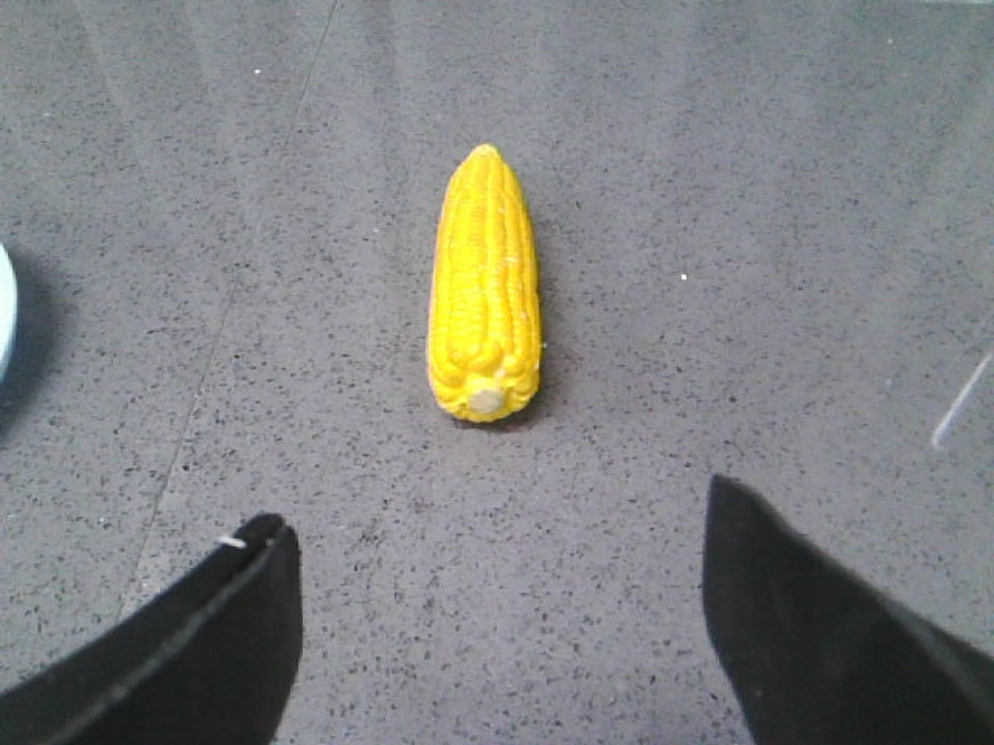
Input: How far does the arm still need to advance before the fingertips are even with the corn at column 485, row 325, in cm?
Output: Around 18.6 cm.
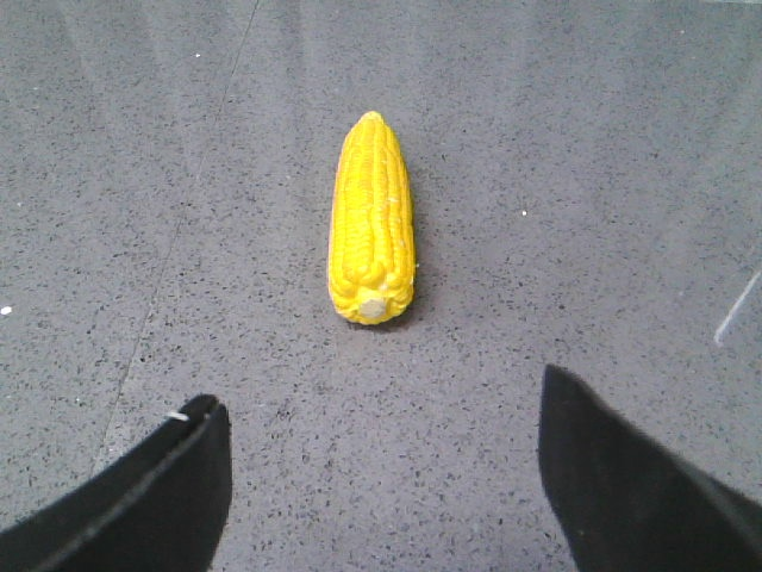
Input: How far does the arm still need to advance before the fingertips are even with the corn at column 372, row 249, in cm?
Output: Around 18.7 cm.
